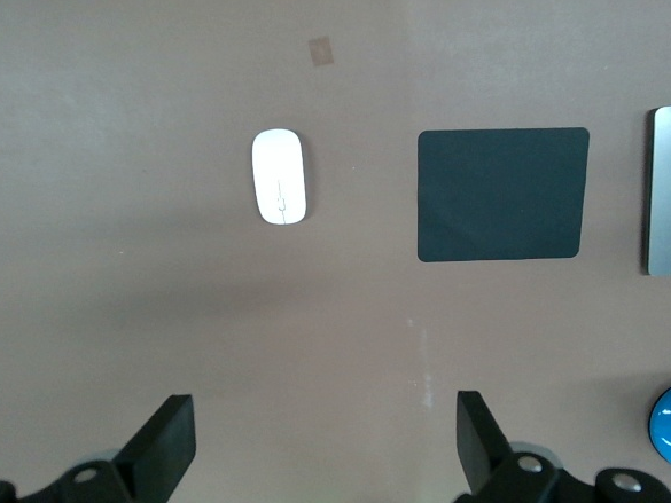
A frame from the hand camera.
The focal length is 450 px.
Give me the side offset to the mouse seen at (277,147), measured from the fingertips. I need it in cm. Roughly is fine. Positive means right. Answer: -8
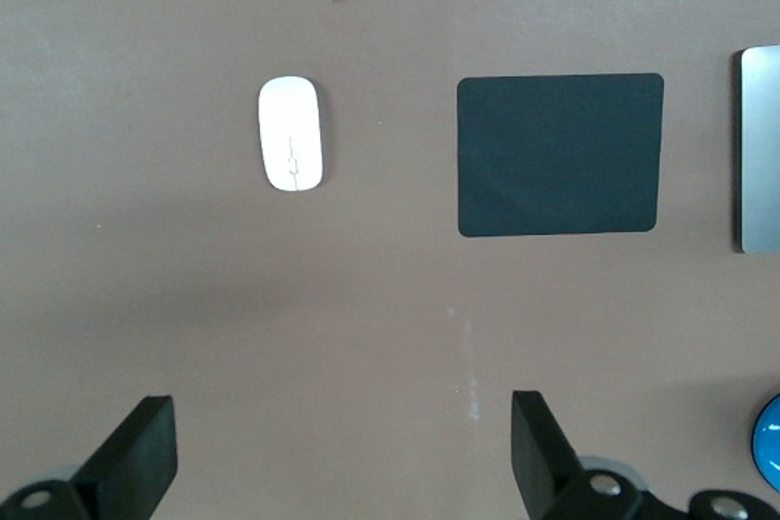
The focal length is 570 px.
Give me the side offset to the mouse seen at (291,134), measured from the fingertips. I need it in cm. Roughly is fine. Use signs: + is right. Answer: -8
